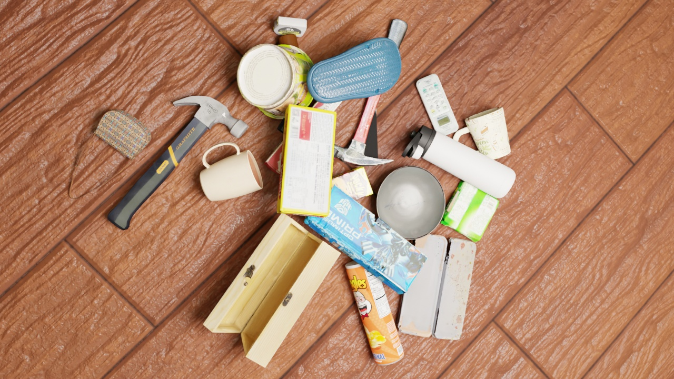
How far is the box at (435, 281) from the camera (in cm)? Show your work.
Opposite edges: (443, 236), (425, 337)
Real size across the line of sight ≈ 21.9 cm
Size in the image = √((443 − 425)² + (337 − 236)²) = 103 px
Focal length ≈ 480 px
Depth = focal length × real size ÷ size in the image = 480 × 21.9 ÷ 103 = 102.1 cm
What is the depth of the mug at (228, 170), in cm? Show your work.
Opposite edges: (199, 177), (262, 177)
Real size across the line of sight ≈ 12.2 cm
Size in the image = 262 − 199 = 63 px
Depth = focal length × real size ÷ size in the image = 480 × 12.2 ÷ 63 = 93.0 cm
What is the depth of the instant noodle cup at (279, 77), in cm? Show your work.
Opposite edges: (238, 66), (312, 66)
Real size across the line of sight ≈ 14.2 cm
Size in the image = 312 − 238 = 74 px
Depth = focal length × real size ÷ size in the image = 480 × 14.2 ÷ 74 = 92.1 cm
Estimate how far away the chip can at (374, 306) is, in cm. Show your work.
Opposite edges: (354, 261), (386, 365)
Real size across the line of sight ≈ 22.3 cm
Size in the image = √((386 − 354)² + (365 − 261)²) = 109 px
Depth = focal length × real size ÷ size in the image = 480 × 22.3 ÷ 109 = 98.2 cm
